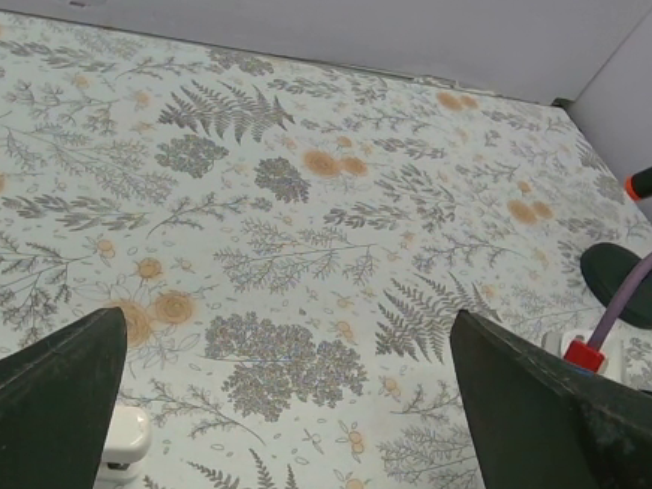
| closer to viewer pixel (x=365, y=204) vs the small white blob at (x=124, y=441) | The small white blob at (x=124, y=441). |
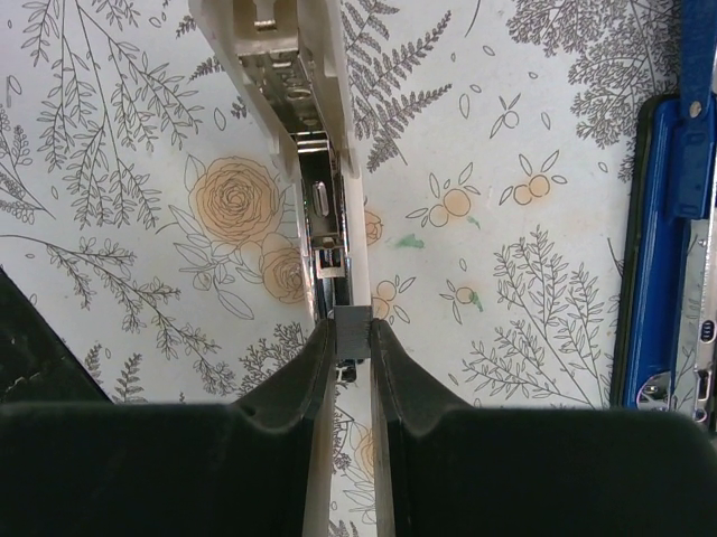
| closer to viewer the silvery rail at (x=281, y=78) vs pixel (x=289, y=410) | Pixel (x=289, y=410). |
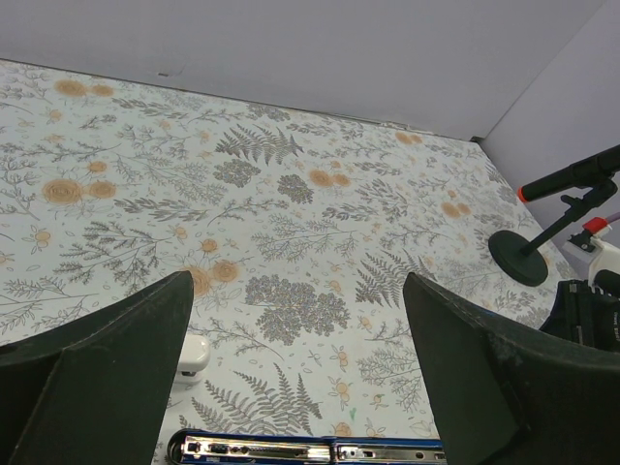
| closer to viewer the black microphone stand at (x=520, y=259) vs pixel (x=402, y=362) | Pixel (x=402, y=362). |
